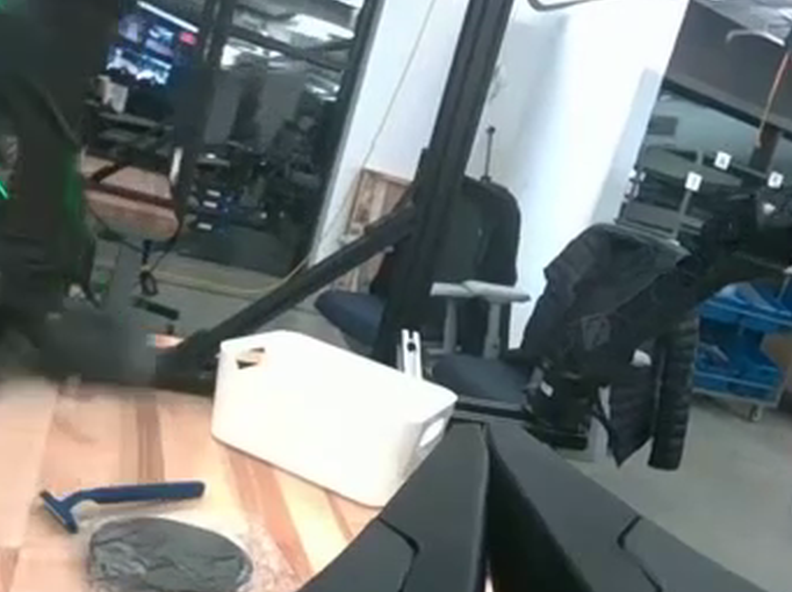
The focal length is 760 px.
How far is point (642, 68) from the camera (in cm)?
436.1
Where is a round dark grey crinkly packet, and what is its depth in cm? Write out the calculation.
Pixel: (161, 558)
Edge pixels: (89, 559), (249, 559)
Span in the image = 249 - 89 = 160 px
Physical span ≈ 9.7 cm
Depth = focal length × physical span / span in the image = 760 × 9.7 / 160 = 46.1 cm
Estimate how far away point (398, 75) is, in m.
4.242
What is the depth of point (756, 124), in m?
4.793
